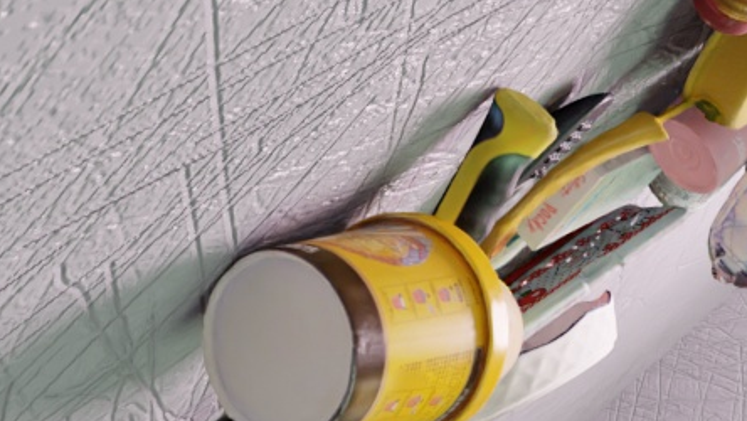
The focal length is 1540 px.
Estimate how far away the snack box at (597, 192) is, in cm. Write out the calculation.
Opposite edges: (518, 234), (657, 165)
Actual size ≈ 11.3 cm
Size in pixels = √((657 − 518)² + (234 − 165)²) = 155 px
Depth = focal length × actual size ÷ size in pixels = 1540 × 11.3 ÷ 155 = 112.3 cm
